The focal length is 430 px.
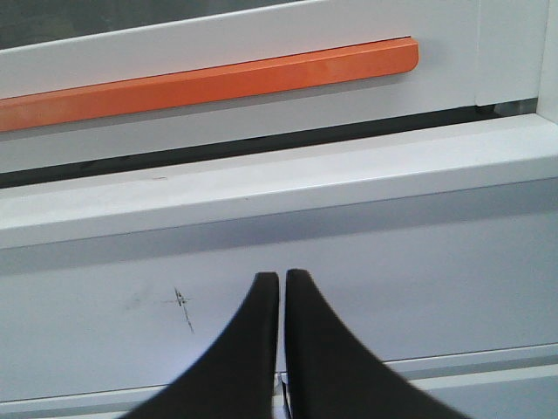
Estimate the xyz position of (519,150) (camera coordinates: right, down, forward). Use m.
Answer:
(0.178, -0.034, 0.323)

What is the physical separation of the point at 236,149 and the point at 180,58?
0.089 meters

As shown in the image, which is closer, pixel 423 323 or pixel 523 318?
pixel 523 318

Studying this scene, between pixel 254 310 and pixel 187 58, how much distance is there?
11.59 inches

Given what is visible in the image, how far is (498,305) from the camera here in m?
0.356

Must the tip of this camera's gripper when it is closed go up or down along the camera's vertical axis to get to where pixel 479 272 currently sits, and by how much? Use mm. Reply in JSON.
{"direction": "down", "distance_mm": 34}

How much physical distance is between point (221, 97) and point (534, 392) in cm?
36.4

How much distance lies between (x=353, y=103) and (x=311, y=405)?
0.316 metres

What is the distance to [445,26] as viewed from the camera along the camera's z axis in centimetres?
33.7

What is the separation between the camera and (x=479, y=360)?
399 mm

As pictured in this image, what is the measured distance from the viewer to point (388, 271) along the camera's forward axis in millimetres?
367

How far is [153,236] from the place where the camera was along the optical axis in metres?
0.348

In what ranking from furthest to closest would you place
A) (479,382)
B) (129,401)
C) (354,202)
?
1. (129,401)
2. (479,382)
3. (354,202)

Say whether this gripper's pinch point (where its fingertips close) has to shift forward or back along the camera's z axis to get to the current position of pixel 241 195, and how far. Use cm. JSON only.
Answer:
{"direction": "forward", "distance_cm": 20.7}

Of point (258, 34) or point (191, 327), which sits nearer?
point (258, 34)

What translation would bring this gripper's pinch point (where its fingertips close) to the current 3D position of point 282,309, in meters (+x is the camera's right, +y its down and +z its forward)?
(0.003, 0.069, 0.256)

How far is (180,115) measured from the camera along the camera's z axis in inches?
14.23

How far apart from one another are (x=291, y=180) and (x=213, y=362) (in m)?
0.265

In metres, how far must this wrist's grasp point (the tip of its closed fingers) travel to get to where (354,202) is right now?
0.223

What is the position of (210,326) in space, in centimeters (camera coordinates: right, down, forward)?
(-6.3, 12.0, 39.7)

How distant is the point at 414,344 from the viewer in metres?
0.408

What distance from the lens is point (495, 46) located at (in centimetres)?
34.5

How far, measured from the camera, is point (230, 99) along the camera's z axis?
354mm

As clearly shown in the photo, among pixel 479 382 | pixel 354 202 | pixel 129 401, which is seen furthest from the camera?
pixel 129 401

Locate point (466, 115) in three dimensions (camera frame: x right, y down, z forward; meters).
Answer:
(0.164, -0.071, 0.380)

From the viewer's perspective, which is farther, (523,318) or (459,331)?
(459,331)

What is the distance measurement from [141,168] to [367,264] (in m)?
0.219
